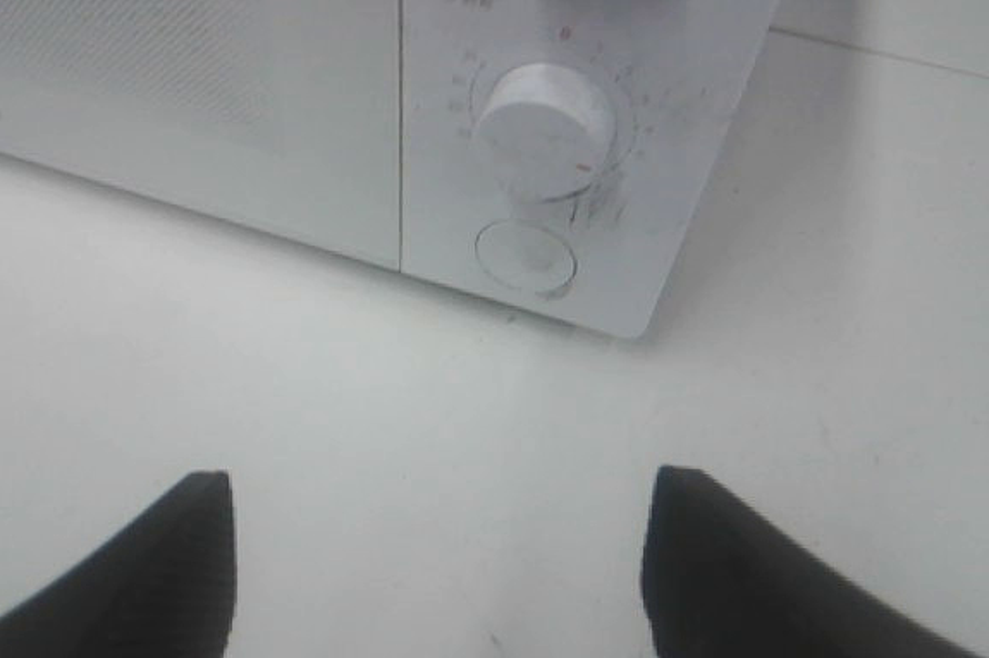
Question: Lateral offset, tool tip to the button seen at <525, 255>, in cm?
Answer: 3 cm right.

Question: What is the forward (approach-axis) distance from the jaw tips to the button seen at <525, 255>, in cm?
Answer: Roughly 18 cm.

